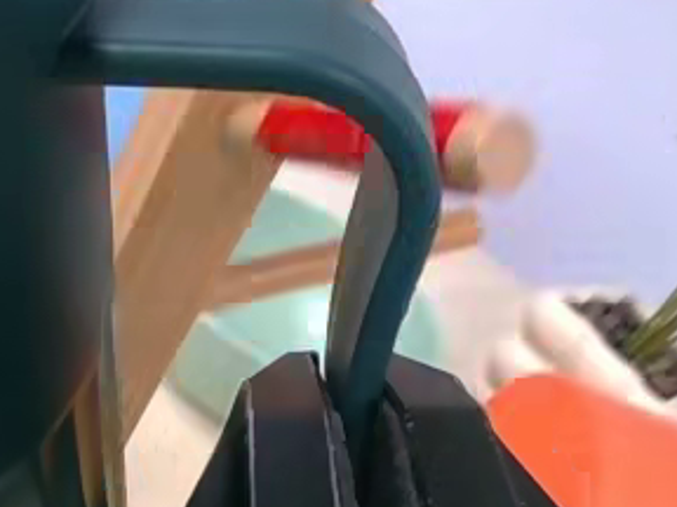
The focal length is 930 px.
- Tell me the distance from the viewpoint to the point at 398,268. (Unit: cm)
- 7.2 cm.
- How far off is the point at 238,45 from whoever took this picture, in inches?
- 2.6 in.
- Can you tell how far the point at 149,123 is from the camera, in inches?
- 6.4 in.
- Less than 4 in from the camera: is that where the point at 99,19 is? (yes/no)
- Yes.
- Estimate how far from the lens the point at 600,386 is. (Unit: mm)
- 437 mm.
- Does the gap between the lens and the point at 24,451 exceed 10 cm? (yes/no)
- No.
